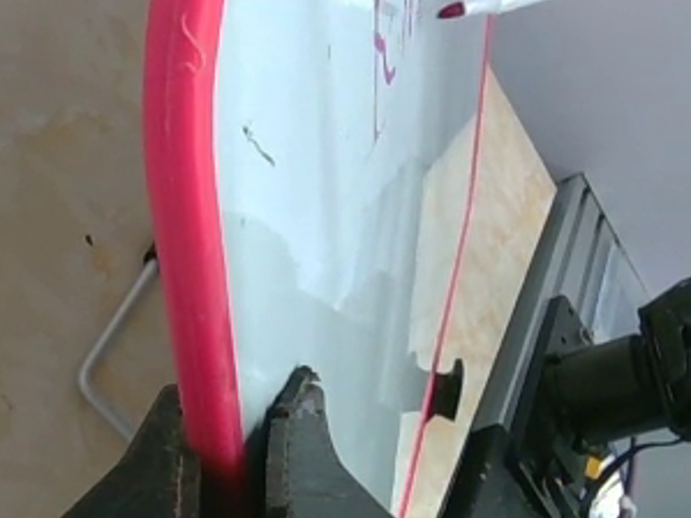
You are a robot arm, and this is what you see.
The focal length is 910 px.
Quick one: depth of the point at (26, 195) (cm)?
Close to 30.8 centimeters.
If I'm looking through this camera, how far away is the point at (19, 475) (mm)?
I'd estimate 266 millimeters.
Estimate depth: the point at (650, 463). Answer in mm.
Close to 763 millimeters.
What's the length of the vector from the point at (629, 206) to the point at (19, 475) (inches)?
It's about 27.7 inches.
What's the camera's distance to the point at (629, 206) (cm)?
Maybe 86.1 centimeters.
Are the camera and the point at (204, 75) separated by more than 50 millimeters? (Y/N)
Y
